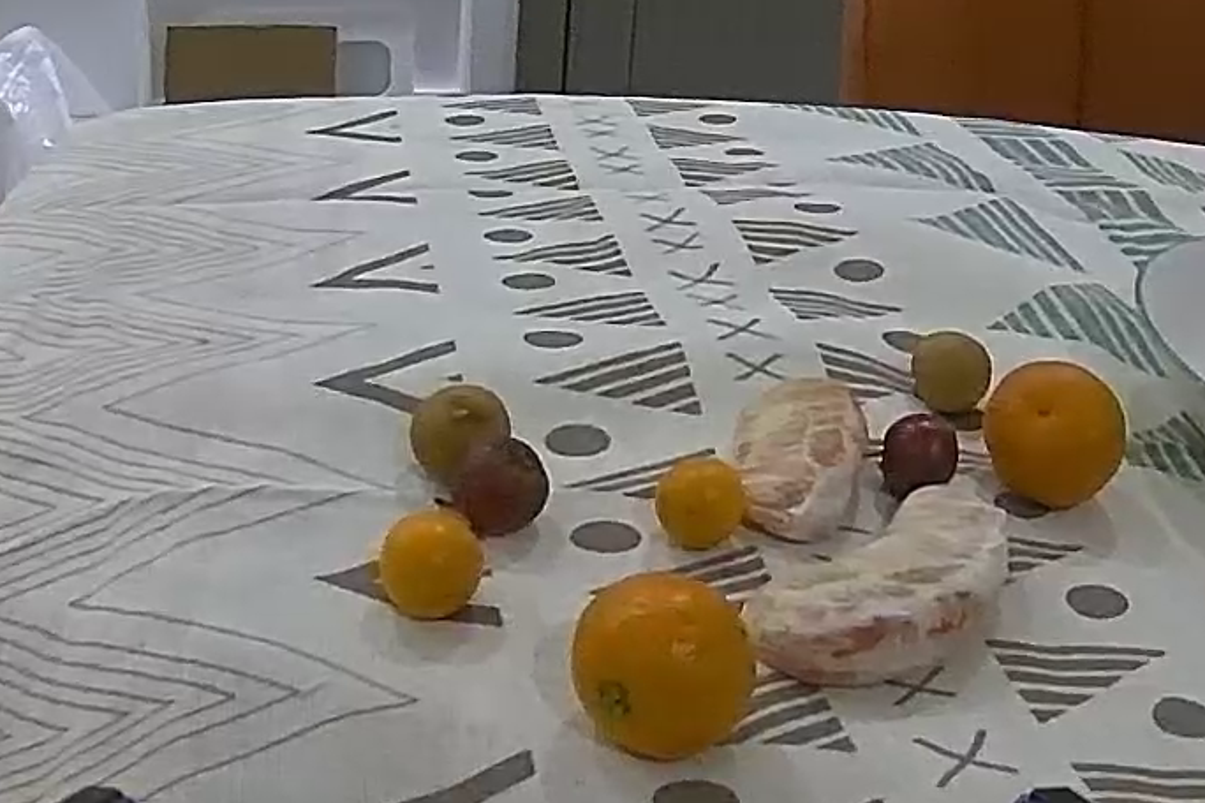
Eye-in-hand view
> To start with the rightmost of the two items in the image, which should the arm pick up, the small orange at [661, 661] or the peeled citrus segment at [876, 613]?
the peeled citrus segment
> If the dark red fruit at [925, 446] is to end up where the small orange at [661, 661] is now, must it go right or left in the camera view?
left
> If the dark red fruit at [925, 446] were pushed directly away from the centre of the photo, which way would it move in the image, right or left?
right
> If you pan a magnifier downward starting at the photo's top edge, which of the peeled citrus segment at [876, 613] or the dark red fruit at [925, 446] does it pass over first?
the dark red fruit
